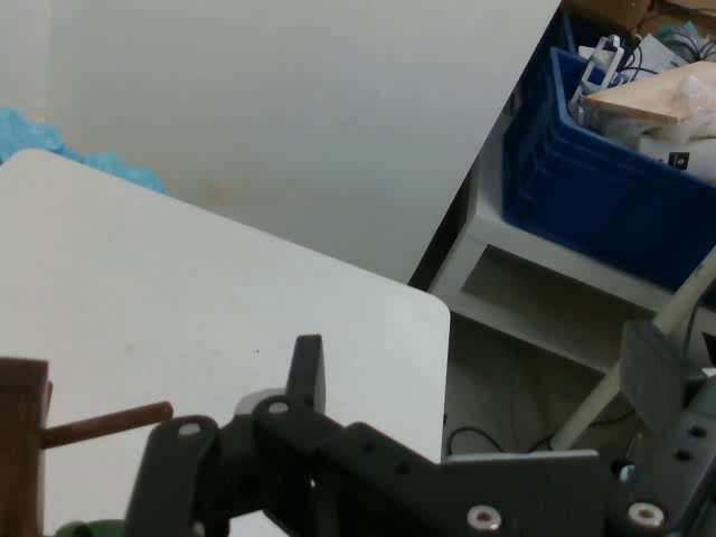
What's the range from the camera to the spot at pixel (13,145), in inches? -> roughly 37.6 in
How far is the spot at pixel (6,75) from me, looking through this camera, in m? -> roughly 1.118 m
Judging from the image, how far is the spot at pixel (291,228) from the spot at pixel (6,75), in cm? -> roughly 58.5 cm
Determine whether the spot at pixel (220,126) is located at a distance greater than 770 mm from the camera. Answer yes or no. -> yes
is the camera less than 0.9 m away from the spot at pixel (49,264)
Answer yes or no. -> yes
